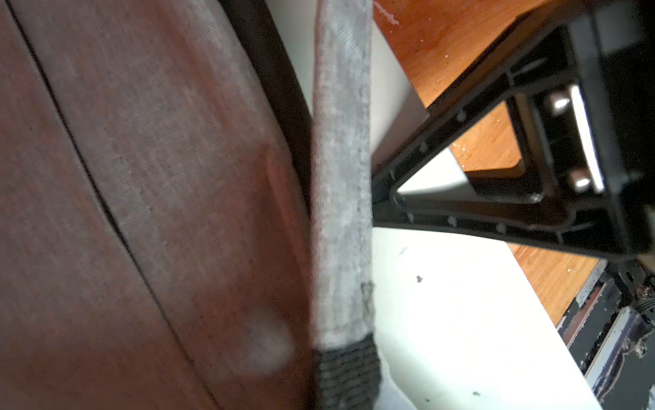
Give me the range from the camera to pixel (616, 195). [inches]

The range from the camera to pixel (616, 195) is 3.6 inches.

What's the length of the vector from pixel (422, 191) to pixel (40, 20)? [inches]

The actual distance between pixel (422, 191) and pixel (40, 20) is close to 5.4 inches.

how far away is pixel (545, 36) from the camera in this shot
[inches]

The picture puts pixel (545, 36) at a depth of 3.4 inches.

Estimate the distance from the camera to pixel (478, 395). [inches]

The distance between the lens and pixel (478, 395) is 5.6 inches.

